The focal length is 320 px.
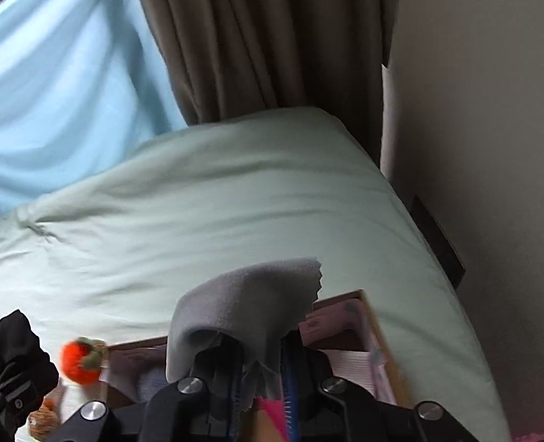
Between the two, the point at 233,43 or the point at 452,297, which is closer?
the point at 452,297

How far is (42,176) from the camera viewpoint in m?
0.933

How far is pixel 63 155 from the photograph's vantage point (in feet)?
2.982

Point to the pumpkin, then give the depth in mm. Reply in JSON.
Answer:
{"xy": [81, 362], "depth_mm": 361}

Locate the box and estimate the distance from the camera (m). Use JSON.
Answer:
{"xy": [381, 346], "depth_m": 0.273}

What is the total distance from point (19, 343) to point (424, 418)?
0.183m

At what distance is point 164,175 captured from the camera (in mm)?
637

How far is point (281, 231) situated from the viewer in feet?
1.694

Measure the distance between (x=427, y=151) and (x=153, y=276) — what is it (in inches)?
24.67

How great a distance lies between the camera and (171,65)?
635 mm

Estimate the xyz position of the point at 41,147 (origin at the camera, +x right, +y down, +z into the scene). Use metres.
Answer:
(-0.795, -0.276, 0.858)

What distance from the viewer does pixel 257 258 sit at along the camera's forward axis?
492 millimetres

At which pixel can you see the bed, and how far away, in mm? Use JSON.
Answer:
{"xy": [206, 213], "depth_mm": 572}

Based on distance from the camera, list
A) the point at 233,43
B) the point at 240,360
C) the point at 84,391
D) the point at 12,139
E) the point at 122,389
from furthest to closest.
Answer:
1. the point at 12,139
2. the point at 233,43
3. the point at 84,391
4. the point at 122,389
5. the point at 240,360

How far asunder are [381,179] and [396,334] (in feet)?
0.958

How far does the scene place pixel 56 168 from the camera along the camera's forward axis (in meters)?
0.932

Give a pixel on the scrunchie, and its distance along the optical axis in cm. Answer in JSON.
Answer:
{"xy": [14, 341], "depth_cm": 11.6}

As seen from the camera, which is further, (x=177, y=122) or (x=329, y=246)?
(x=177, y=122)

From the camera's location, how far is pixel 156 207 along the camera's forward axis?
0.608 m

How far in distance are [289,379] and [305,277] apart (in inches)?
1.89

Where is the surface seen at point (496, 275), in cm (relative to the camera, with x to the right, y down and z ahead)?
(43.1, 9.3, 48.3)

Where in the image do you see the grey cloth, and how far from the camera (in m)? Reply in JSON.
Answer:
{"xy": [237, 305], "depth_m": 0.107}
